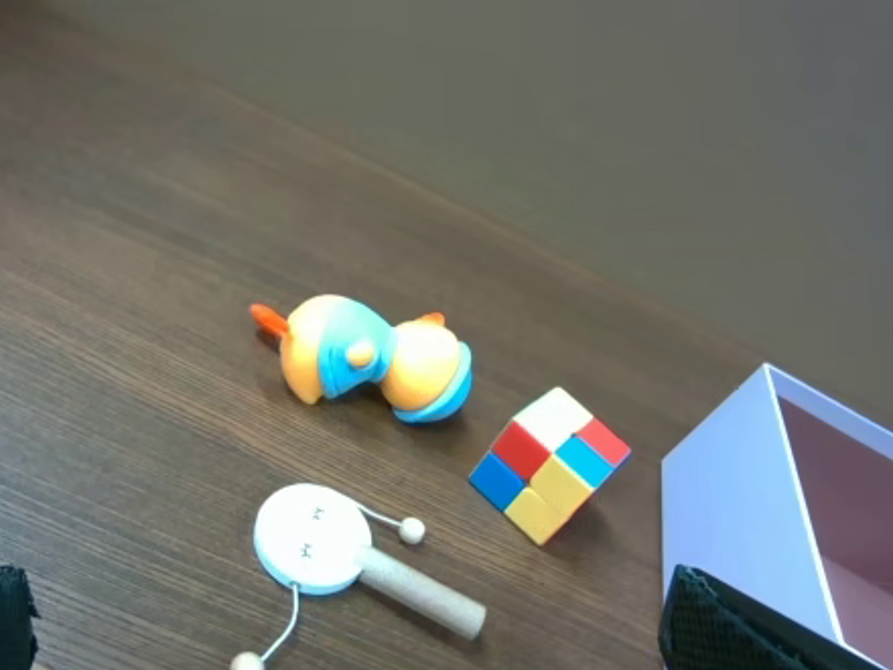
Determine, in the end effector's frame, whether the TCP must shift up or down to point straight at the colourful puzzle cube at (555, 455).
down

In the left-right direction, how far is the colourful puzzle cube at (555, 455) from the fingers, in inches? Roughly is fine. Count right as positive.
4

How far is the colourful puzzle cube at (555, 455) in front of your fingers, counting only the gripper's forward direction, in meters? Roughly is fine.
0.19

